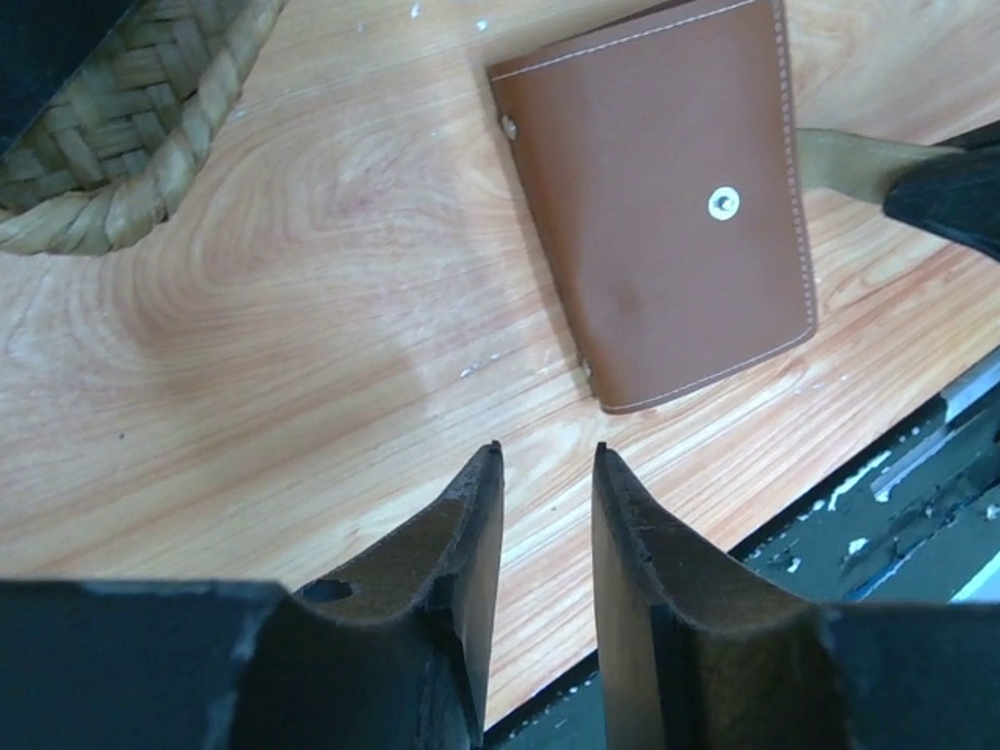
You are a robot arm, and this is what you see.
Suppose the picture is shown in a mirror. Does the basket @ (x=57, y=207) then appear on the left?
no

Someone sees this photo directly on a screen. Which half, right or left, should they look at to find the part of the basket @ (x=57, y=207)?
left

